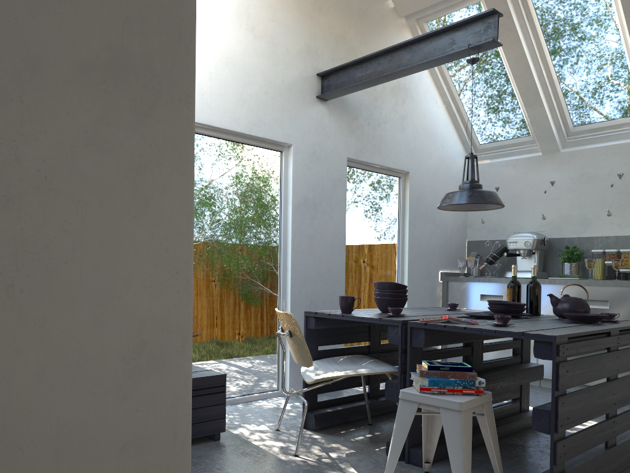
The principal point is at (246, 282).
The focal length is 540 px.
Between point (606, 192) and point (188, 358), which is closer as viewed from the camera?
point (188, 358)

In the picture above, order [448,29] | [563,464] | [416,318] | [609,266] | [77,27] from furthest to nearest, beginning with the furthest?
[609,266] > [448,29] > [416,318] > [563,464] > [77,27]

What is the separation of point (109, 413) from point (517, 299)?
3.13m

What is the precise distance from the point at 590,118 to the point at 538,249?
1.36 metres

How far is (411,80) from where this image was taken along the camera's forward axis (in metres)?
5.57

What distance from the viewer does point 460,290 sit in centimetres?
581

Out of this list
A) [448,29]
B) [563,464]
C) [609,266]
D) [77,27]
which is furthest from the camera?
[609,266]

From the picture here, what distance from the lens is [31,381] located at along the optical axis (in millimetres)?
1472

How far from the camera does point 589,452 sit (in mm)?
2899

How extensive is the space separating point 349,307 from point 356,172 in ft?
7.01

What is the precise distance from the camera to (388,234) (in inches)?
217

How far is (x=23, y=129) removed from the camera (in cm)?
144

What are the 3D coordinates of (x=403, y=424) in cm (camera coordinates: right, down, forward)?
(73, 67, 254)

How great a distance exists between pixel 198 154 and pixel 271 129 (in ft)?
2.36

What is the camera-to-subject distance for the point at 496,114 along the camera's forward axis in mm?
5833

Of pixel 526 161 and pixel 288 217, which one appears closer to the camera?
pixel 288 217

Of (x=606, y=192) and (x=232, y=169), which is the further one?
(x=606, y=192)

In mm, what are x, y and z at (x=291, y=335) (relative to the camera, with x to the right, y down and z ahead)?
(253, 316, 3181)

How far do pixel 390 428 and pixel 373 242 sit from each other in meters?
2.21

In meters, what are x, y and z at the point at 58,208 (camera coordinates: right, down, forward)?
(-0.53, -0.21, 1.51)

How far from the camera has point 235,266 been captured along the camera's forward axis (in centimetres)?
429

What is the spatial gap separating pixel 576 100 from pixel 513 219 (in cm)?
131

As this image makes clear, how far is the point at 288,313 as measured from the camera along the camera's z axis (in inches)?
123
